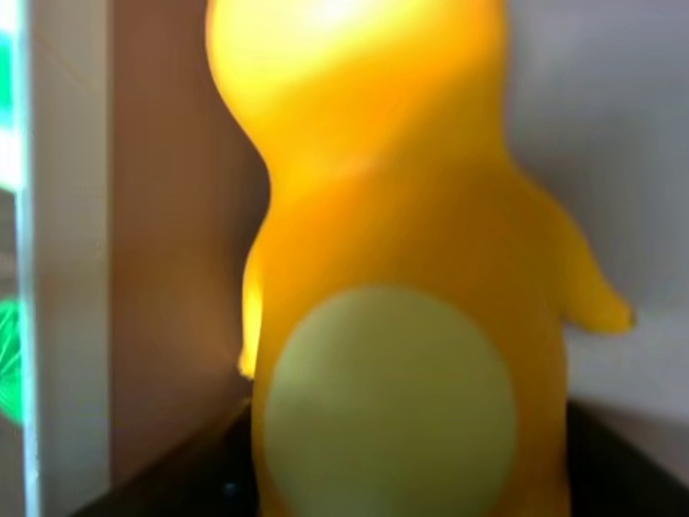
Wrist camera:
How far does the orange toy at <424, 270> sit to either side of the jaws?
Right: 0.4 cm.
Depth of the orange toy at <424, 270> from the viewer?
7.1 cm.
